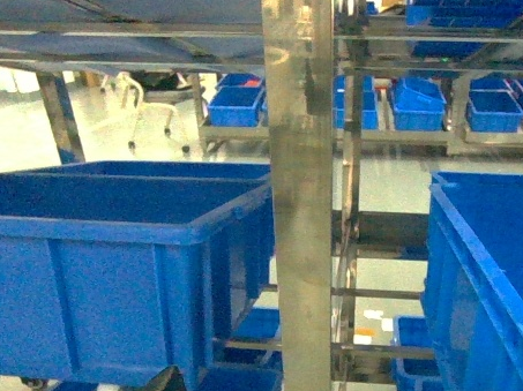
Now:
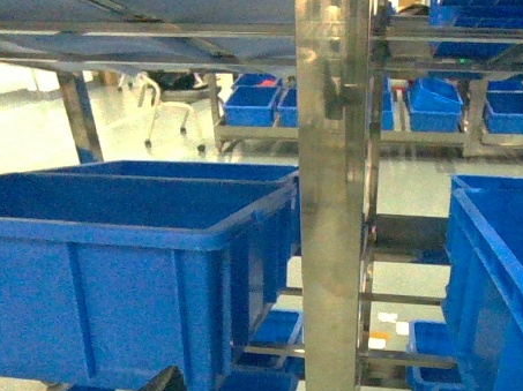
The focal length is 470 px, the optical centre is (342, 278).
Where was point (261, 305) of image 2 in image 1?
[244, 301]
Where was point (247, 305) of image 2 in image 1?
[229, 299]
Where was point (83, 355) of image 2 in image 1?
[66, 351]
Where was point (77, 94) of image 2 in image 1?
[58, 94]
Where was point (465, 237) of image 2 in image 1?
[440, 230]
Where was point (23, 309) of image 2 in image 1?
[5, 306]
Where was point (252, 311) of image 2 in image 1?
[234, 307]
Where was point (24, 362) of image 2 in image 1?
[7, 359]
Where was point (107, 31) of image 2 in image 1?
[86, 31]
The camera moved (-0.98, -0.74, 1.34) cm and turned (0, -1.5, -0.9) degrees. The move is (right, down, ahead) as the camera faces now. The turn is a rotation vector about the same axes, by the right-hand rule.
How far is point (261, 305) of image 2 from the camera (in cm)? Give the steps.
Same point in image 1: (244, 301)
Lens distortion: small
Without the rotation = (244, 301) rotated by (0, 1.5, 0.9) degrees = (256, 299)
Disparity in y = 299 − 305 = -6 px, too small to triangulate
Estimated depth ≈ 60.6 cm
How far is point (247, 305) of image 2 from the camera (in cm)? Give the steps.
Same point in image 1: (229, 299)
Lens distortion: small
Without the rotation = (229, 299) rotated by (0, 1.5, 0.9) degrees = (242, 297)
Disparity in y = 297 − 305 = -8 px, too small to triangulate
Estimated depth ≈ 53.1 cm
